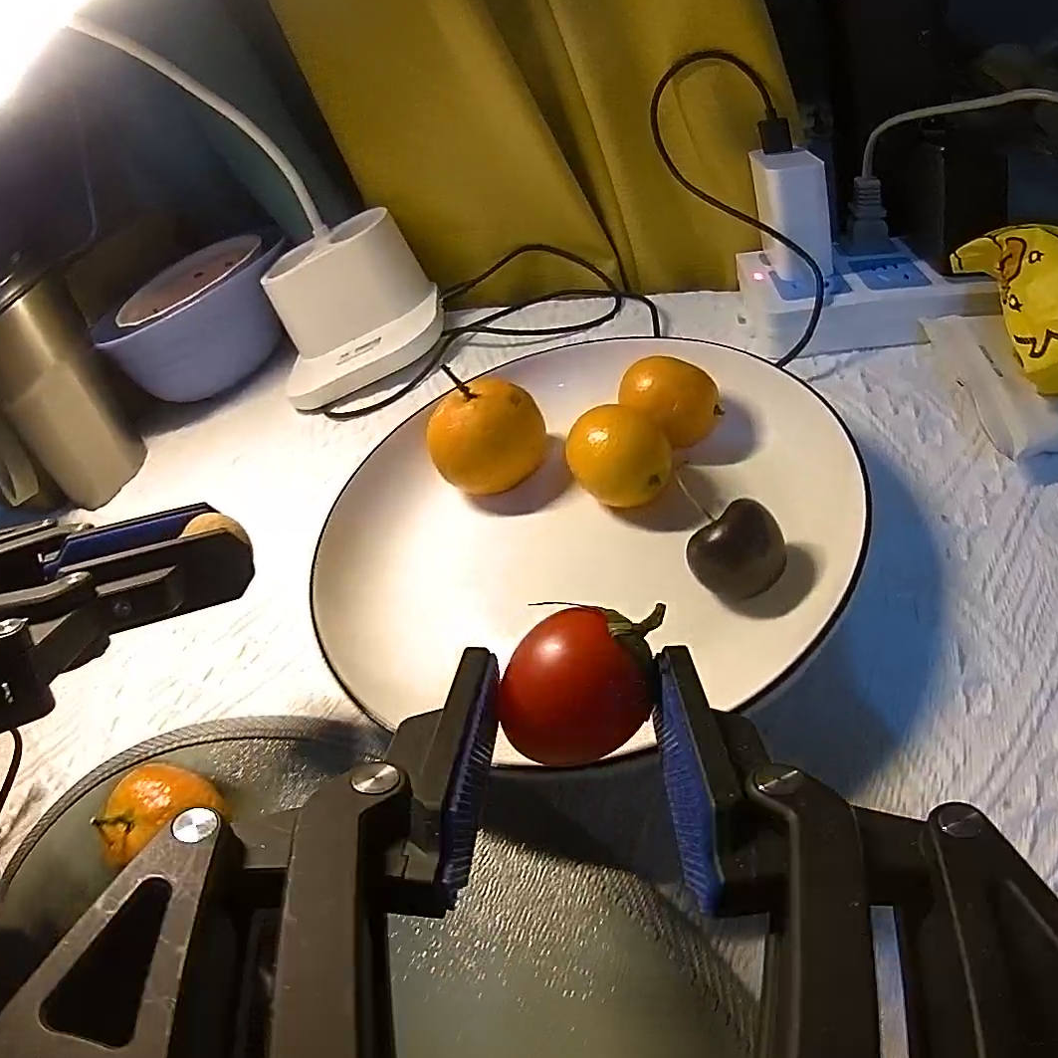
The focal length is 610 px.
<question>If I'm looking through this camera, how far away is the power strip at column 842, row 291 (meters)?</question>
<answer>0.245 m.</answer>
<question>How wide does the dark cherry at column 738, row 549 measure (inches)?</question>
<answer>1.1 in.</answer>
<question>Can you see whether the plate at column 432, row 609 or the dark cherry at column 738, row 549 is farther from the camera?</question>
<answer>The plate.</answer>
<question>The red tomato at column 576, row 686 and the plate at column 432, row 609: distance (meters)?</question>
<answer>0.099 m.</answer>
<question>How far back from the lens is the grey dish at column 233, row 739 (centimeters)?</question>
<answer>17.6 cm.</answer>
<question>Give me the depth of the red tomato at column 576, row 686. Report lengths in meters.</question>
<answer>0.110 m.</answer>
